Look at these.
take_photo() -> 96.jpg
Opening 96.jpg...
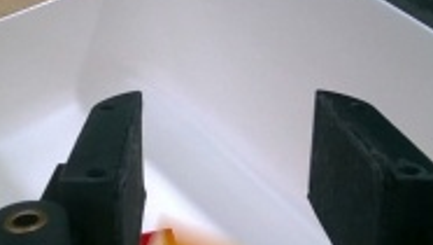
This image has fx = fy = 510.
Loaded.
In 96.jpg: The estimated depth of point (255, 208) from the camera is 31.4 centimeters.
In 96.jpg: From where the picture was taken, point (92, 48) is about 33.0 centimeters away.
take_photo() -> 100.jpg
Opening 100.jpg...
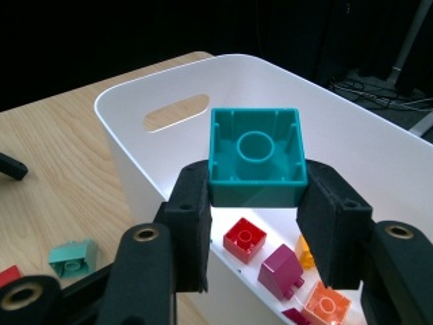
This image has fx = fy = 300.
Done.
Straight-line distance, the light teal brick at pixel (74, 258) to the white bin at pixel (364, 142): 27.6 centimeters.
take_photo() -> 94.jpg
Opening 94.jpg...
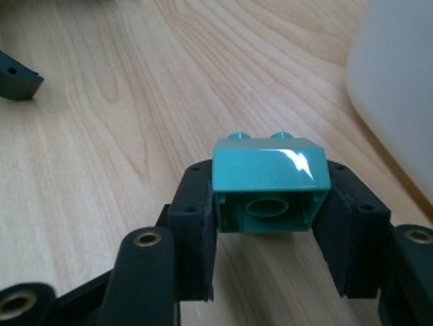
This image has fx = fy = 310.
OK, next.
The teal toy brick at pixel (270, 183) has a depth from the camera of 8.0 centimeters.
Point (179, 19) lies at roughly 19.6 centimeters from the camera.
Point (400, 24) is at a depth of 9.7 centimeters.
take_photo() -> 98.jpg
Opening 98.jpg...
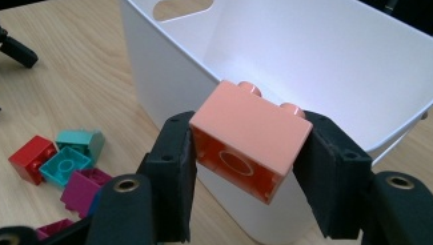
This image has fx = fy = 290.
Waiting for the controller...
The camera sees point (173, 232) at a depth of 7.6 centimeters.
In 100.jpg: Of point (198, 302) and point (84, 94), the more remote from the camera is point (84, 94).
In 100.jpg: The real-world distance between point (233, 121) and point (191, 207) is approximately 4.5 centimeters.
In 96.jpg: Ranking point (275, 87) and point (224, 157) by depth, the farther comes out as point (224, 157).
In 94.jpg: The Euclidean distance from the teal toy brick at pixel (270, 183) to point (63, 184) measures 9.6 centimeters.
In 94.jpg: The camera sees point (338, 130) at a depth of 14.6 centimeters.
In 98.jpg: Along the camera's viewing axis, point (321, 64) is 31.3 centimeters out.
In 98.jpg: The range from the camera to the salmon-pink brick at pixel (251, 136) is 8.5 centimeters.
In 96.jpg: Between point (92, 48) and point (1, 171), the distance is 9.7 centimeters.
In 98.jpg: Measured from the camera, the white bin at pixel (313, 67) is 32.3 centimeters away.
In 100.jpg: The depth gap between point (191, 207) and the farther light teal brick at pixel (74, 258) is 19.3 centimeters.
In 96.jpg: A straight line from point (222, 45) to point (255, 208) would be 10.1 centimeters long.
